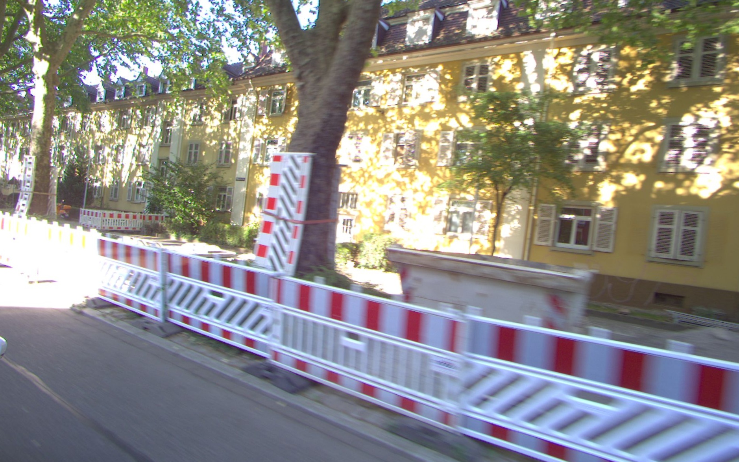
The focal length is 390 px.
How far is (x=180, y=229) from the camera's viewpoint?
867 inches

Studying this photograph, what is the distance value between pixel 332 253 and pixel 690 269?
12686mm

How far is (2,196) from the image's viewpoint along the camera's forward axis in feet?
130

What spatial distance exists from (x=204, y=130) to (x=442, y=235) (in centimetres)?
1941

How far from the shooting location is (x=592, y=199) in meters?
14.5

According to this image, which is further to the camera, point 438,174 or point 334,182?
point 438,174

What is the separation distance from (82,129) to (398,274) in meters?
44.2

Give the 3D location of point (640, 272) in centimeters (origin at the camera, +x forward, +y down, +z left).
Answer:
(1351, 141, -950)

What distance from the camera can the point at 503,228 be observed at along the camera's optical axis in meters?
16.0

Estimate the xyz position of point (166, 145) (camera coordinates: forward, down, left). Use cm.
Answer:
(3000, -628, 1555)

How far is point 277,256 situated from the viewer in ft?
21.6

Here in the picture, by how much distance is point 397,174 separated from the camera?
18814 millimetres

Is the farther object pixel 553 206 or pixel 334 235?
pixel 553 206

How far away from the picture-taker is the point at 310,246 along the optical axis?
6.50 metres

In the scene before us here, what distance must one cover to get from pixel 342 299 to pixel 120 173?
3425 cm

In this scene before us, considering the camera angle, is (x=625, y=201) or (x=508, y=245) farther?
(x=508, y=245)

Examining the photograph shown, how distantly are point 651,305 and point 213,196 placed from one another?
71.1ft

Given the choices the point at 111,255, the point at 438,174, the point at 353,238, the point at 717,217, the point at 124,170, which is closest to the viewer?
the point at 111,255

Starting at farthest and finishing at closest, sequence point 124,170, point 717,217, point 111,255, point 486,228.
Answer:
point 124,170 → point 486,228 → point 717,217 → point 111,255

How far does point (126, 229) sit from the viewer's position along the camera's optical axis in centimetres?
2254

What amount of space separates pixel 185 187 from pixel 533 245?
19.1m

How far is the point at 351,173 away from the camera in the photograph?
20.2 meters

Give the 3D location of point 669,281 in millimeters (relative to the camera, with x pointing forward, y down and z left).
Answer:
(13093, 1651, -10181)
